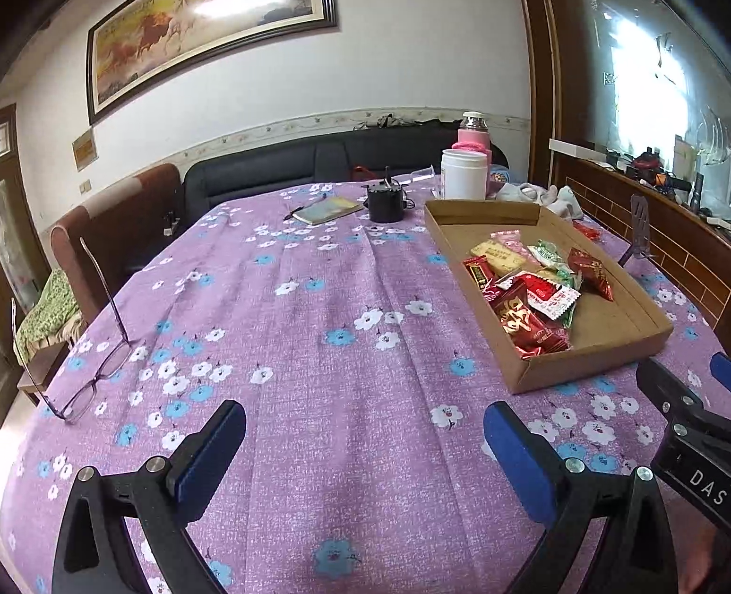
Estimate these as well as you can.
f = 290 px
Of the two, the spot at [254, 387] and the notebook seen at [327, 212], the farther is the notebook seen at [327, 212].
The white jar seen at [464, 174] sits forty-five centimetres from the camera.
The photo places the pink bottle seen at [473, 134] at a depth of forty-nine centimetres.
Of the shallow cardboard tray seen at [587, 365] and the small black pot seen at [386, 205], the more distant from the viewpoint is the small black pot.
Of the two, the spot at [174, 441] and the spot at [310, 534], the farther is the spot at [174, 441].
